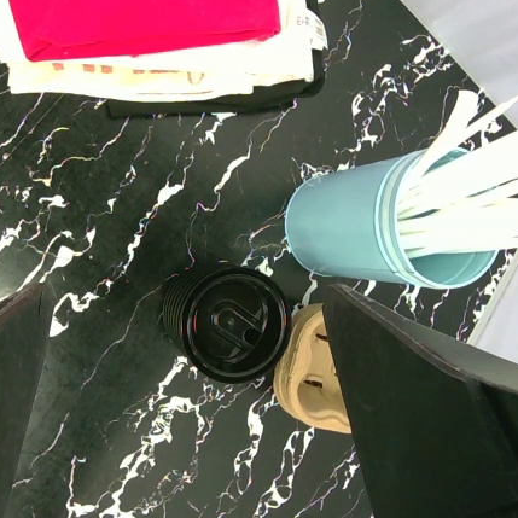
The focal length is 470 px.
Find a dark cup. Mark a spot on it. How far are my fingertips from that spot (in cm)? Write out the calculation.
Where the fingertips would meet: pixel (186, 295), depth ≈ 14.9 cm
Dark cup: pixel (226, 315), depth ≈ 37.9 cm
Forward = object depth − fingertip depth = 37.9 − 14.9 = 23.0 cm
Right of the fingertips ≈ 2.9 cm
Down from the fingertips ≈ 4.7 cm
Straight-line distance = √(forward² + right² + down²) = √(23.0² + 2.9² + 4.7²) = 23.7 cm
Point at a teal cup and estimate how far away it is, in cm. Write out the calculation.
Location: (341, 213)
Edges: (372, 164), (401, 282)
Apparent size = √((401 − 372)² + (282 − 164)²) = 122 px
Real size ≈ 9.8 cm
Depth = focal length × real size / apparent size = 470 × 9.8 / 122 = 37.8 cm
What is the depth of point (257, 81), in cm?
42.9
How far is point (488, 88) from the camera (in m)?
0.558
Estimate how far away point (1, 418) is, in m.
0.111
